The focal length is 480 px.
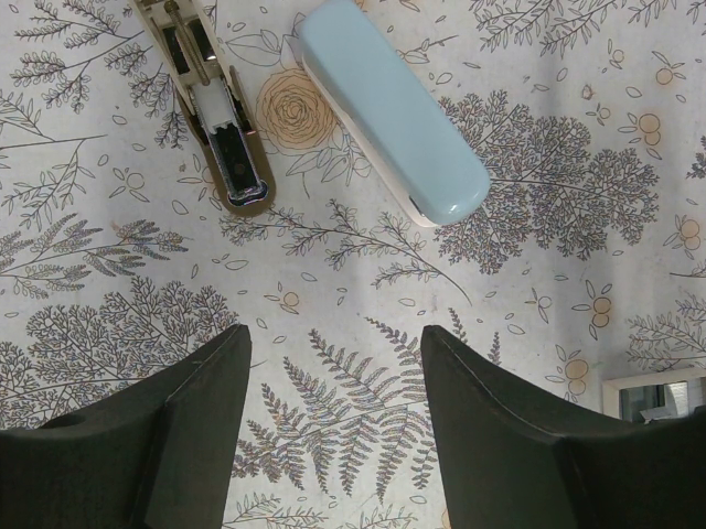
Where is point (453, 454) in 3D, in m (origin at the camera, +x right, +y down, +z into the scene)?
(0.023, 0.044, 0.109)

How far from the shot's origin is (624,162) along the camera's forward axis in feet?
0.802

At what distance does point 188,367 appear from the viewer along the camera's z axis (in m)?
0.102

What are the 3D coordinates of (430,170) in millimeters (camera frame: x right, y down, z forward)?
(30, -36, 184)

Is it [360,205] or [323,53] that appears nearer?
[323,53]

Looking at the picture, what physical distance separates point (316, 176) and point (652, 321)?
194mm

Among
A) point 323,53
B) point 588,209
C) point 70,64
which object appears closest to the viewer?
point 323,53

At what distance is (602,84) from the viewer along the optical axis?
0.239m

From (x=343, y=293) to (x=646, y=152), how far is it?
17.2 centimetres

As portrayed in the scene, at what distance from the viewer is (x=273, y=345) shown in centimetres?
24.0

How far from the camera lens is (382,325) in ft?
0.798

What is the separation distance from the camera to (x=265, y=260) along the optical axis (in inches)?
9.26

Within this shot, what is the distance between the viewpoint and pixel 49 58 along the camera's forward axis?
218mm

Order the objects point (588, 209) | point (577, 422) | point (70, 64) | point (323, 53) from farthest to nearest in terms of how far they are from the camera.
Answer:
point (588, 209) > point (70, 64) > point (323, 53) > point (577, 422)

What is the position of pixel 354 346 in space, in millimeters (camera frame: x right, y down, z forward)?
(1, 42, 243)

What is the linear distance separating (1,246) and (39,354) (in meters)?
0.056

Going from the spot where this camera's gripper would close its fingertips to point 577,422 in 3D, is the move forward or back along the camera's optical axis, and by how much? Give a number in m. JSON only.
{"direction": "back", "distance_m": 0.079}

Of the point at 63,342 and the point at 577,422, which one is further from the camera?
the point at 63,342

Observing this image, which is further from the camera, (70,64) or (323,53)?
(70,64)

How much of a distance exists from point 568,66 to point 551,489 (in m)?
0.233

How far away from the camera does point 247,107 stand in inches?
8.94

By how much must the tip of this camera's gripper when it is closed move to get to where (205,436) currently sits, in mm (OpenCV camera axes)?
(-26, 16, -50)

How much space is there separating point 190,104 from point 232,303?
95mm

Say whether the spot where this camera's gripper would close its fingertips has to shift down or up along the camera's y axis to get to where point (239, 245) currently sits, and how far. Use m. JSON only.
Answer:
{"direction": "up", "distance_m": 0.030}

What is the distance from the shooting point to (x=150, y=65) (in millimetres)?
222

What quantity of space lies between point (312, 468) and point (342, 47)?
8.01 inches

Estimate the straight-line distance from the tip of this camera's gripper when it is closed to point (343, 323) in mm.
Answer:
93
